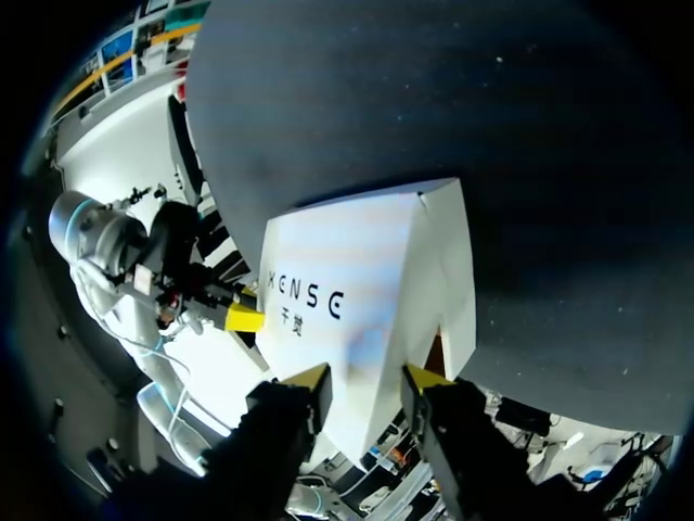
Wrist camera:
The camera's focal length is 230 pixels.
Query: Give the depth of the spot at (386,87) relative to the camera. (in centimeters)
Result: 10
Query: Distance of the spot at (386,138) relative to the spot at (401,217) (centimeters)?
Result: 7
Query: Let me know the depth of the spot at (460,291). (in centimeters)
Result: 13
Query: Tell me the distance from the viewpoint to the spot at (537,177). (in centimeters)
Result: 8
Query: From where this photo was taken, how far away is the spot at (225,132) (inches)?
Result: 11
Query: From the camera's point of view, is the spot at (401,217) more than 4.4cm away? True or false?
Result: True.
